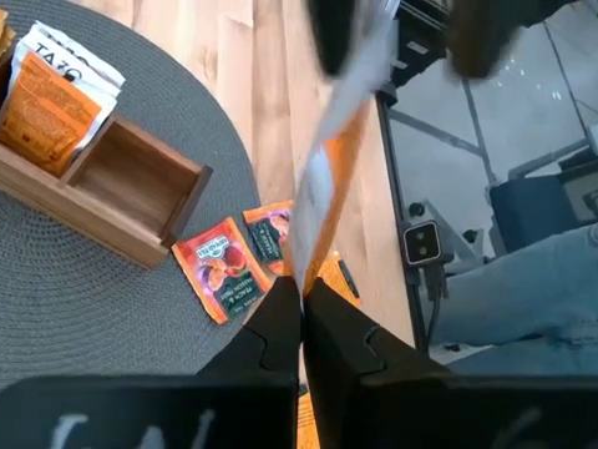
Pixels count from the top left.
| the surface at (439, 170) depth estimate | 217.6 centimetres |
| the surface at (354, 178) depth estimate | 49.6 centimetres |
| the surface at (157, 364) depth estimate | 29.3 centimetres |
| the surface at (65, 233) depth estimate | 28.5 centimetres |
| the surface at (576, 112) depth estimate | 374.3 centimetres |
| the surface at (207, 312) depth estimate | 32.7 centimetres |
